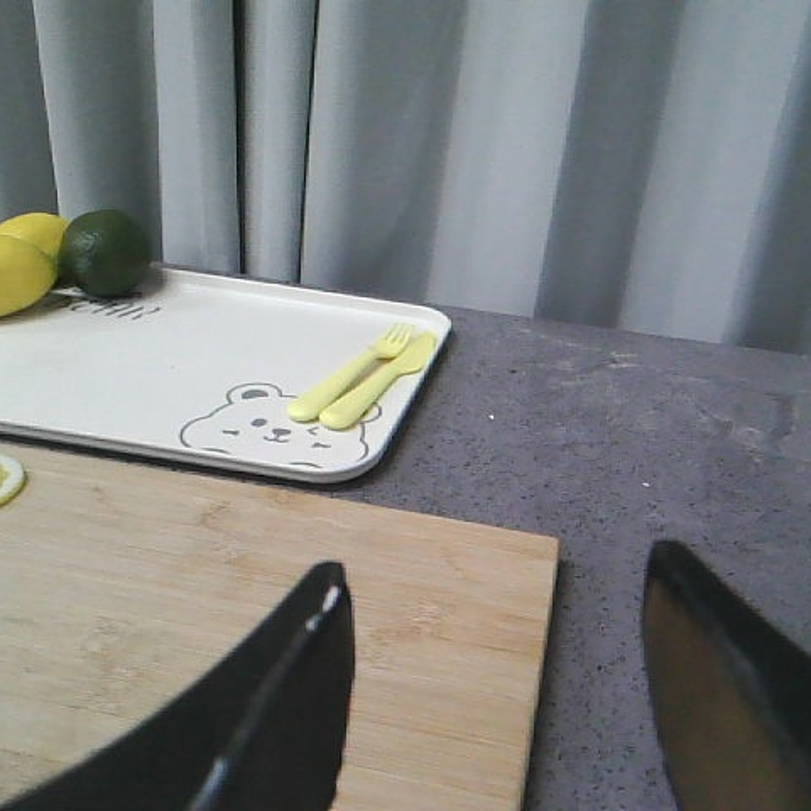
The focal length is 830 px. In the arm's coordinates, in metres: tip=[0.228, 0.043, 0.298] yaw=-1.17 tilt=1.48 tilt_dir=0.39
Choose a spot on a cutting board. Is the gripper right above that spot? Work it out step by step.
Cutting board: at (119, 575)
Where the gripper would land: below the image
Error right in the image ≈ -0.160 m
Error up in the image ≈ 0.210 m
Image right, in the arm's axes = (cos(yaw), sin(yaw)) = (cos(-1.17), sin(-1.17)) = (0.390, -0.921)
Image up, in the arm's axes = (-sin(yaw), cos(yaw)) = (0.921, 0.390)
Move = error right × image right + error up × image up = -0.160 × (0.390, -0.921) + 0.210 × (0.921, 0.390) = (0.131, 0.229) m
Target = tip + move = (0.228, 0.043) + (0.131, 0.229) = (0.359, 0.272) m
Length of the move = √(0.131² + 0.229²) = 0.264 m
Lined up (within 0.02 m)? 0.264 ≥ 0.02, so no
